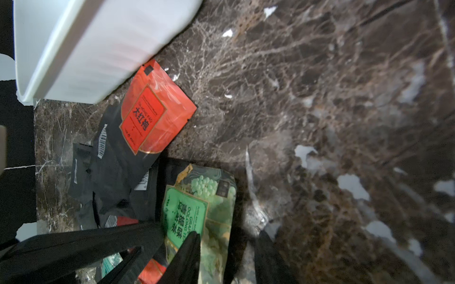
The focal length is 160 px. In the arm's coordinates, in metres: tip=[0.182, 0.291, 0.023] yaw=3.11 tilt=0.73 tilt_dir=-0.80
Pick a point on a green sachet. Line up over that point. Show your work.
Green sachet: pixel (196, 196)
Spot straight below the gripper: (225, 236)
Offset right in the image ≈ -0.022 m
Offset up in the image ≈ 0.018 m
Image right, in the arm's axes = (cos(yaw), sin(yaw)) = (cos(3.11), sin(3.11)) = (-1.000, 0.032)
Image up, in the arm's axes = (-sin(yaw), cos(yaw)) = (-0.032, -1.000)
Move = offset right × image right + offset up × image up = -0.022 × (-1.000, 0.032) + 0.018 × (-0.032, -1.000) = (0.021, -0.019) m
New position = tip + move = (0.182, 0.291) + (0.021, -0.019) = (0.203, 0.272) m
Length of the move = √(0.021² + (-0.019)²) = 0.028 m
Lined up to begin with (within 0.02 m)? 0.028 ≥ 0.02, so no
